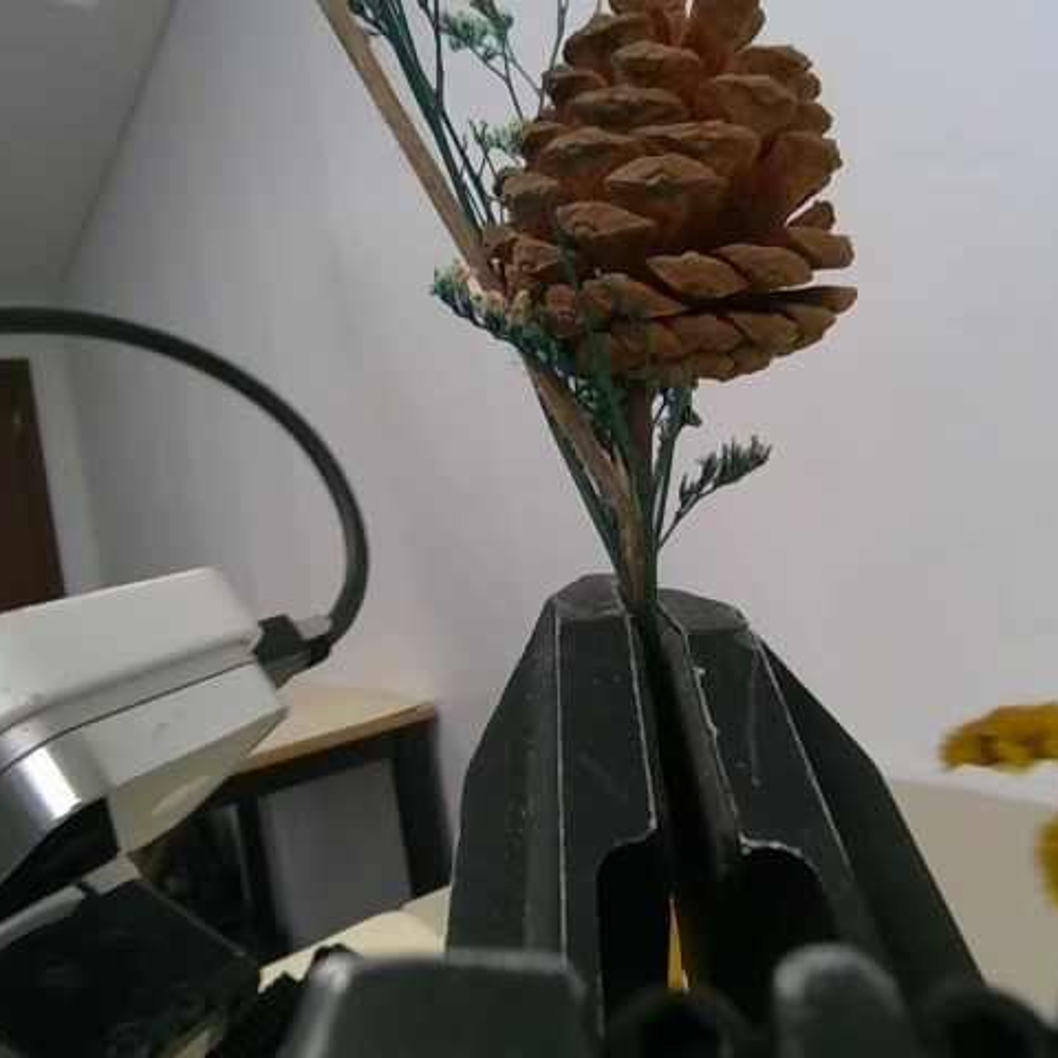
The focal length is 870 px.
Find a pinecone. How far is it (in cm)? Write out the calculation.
Pixel: (675, 153)
Opposite edges: (497, 190), (821, 190)
Span in the image = 821 - 497 = 324 px
True span ≈ 3.5 cm
Depth = focal length · true span / span in the image = 870 · 3.5 / 324 = 9.4 cm
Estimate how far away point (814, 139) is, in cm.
9.1
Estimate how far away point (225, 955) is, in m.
0.151
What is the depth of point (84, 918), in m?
0.144
